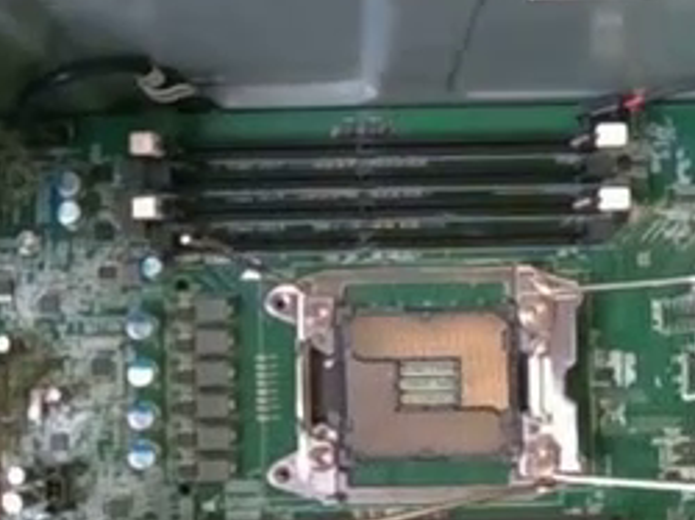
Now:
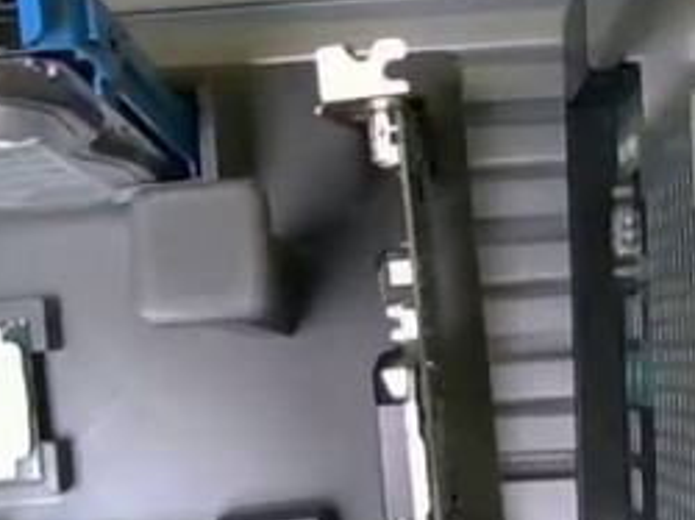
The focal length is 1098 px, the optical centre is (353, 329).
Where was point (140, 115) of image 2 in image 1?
out of view
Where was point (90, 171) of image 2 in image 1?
out of view
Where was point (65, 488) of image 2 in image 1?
out of view
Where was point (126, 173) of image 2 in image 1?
out of view
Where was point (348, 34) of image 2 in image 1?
out of view
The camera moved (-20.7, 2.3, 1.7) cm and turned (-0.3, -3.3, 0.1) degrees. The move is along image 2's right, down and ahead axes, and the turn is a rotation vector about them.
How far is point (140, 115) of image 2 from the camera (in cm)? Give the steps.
Match in image 1: out of view, so can't triangulate
Depth by eye ≈ 28.3 cm
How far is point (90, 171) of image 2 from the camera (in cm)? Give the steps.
Match in image 1: out of view, so can't triangulate
Depth by eye ≈ 30.7 cm
